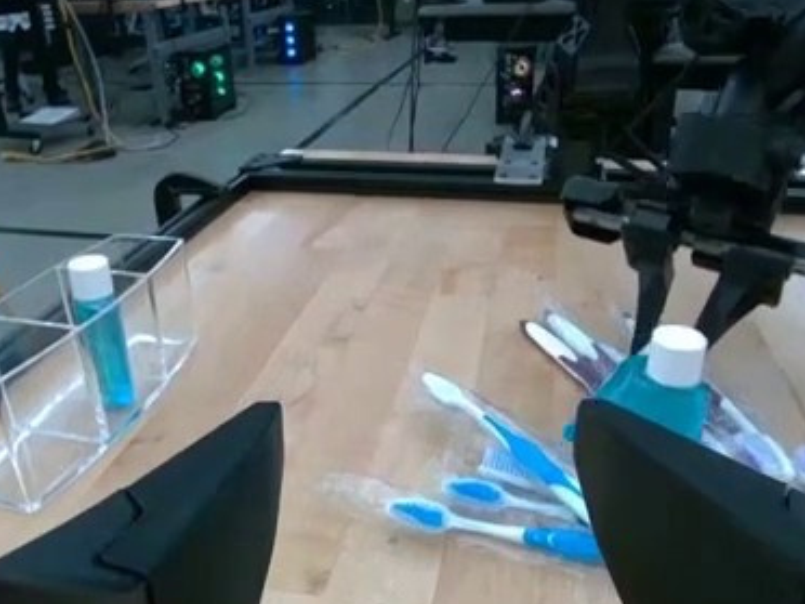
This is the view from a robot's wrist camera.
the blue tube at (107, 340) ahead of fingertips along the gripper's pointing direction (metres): 0.281
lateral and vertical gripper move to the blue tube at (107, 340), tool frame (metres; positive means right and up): [-0.160, -0.106]
